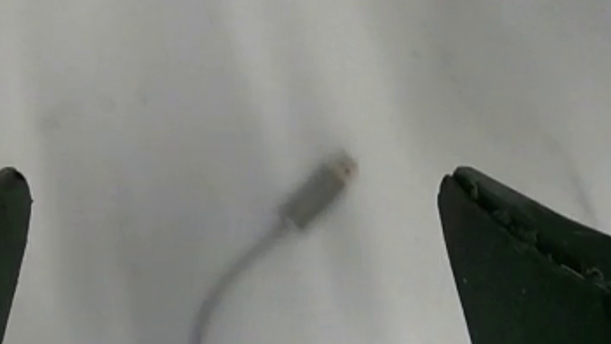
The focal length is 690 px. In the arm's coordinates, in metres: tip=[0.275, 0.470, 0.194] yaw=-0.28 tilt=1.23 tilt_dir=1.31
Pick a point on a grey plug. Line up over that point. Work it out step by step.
Grey plug: at (318, 191)
Where the gripper would land: (268, 281)
Offset right in the image ~ 0.027 m
Offset up in the image ~ 0.043 m
Image right, in the arm's axes = (cos(yaw), sin(yaw)) = (cos(-0.28), sin(-0.28)) = (0.961, -0.276)
Image up, in the arm's axes = (-sin(yaw), cos(yaw)) = (0.276, 0.961)
Move = offset right * image right + offset up * image up = 0.027 * (0.961, -0.276) + 0.043 * (0.276, 0.961) = (0.038, 0.034) m
Goal = tip + move = (0.275, 0.470) + (0.038, 0.034) = (0.313, 0.504) m
Distance to move = sqrt(0.038**2 + 0.034**2) = 0.051 m
Lined up before the move (within 0.02 m)? 0.051 >= 0.02, so no
